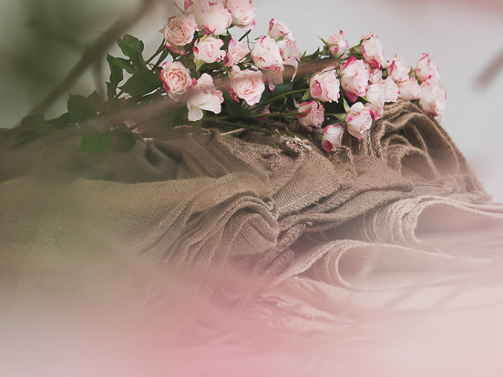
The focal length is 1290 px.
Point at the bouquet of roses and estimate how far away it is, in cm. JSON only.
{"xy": [271, 76], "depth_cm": 111.0}
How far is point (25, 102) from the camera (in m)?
0.484
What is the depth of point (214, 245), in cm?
90.9
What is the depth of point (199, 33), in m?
1.082
